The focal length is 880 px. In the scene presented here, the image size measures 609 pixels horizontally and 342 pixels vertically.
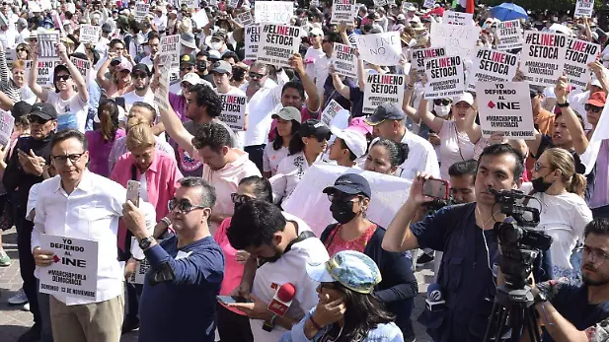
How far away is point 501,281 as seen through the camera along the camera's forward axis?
11.4 ft

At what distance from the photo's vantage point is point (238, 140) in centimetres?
864

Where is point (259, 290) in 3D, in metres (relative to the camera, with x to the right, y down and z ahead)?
(-0.23, 0.60, 4.49)

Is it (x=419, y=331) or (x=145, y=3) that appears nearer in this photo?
(x=419, y=331)

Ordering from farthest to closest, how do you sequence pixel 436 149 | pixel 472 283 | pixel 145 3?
pixel 145 3, pixel 436 149, pixel 472 283

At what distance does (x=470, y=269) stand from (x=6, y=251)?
640 centimetres

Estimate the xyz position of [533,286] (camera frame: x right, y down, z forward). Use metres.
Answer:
(0.88, 0.44, 3.36)

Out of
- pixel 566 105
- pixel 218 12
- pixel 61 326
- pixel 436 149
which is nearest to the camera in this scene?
pixel 61 326

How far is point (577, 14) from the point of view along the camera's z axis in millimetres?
17463

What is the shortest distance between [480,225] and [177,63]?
8868mm

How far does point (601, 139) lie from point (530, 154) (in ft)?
4.69

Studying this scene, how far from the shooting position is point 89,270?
4.91 meters

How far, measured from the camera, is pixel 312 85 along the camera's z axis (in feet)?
30.2

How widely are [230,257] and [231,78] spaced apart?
566cm

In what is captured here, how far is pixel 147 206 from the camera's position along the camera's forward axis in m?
4.84

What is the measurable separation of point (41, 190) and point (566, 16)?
24.4m

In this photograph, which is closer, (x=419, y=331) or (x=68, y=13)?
(x=419, y=331)

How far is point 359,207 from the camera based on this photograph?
4681 millimetres

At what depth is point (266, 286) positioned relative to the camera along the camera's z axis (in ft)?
14.6

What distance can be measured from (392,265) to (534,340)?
106cm

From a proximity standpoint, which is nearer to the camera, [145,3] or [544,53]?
[544,53]

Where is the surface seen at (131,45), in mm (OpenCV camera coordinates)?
(-3241, -2361, 16565)

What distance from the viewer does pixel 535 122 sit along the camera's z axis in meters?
8.15
